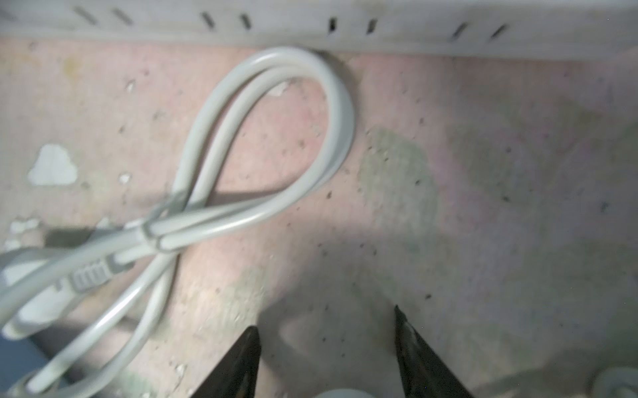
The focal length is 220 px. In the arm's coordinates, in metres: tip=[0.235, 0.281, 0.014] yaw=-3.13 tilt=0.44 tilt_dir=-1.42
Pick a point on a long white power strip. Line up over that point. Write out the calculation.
Long white power strip: pixel (550, 29)
Where the gripper would land: (322, 331)
Offset right in the picture: about 0.075 m
Offset up in the picture: about 0.105 m
Picture right, in the arm's axes = (cos(yaw), sin(yaw)) = (cos(-3.13), sin(-3.13)) = (-1.000, -0.012)
Picture up, in the arm's axes = (-sin(yaw), cos(yaw)) = (0.012, -1.000)
Move = offset right * picture right + offset up * picture up = 0.075 * (-1.000, -0.012) + 0.105 * (0.012, -1.000) = (-0.074, -0.106) m
Goal = tip + move = (0.235, 0.281) + (-0.074, -0.106) = (0.161, 0.175) m
Length of the move = sqrt((-0.074)^2 + (-0.106)^2) = 0.129 m
Lined up to begin with (within 0.02 m)? 0.129 >= 0.02, so no
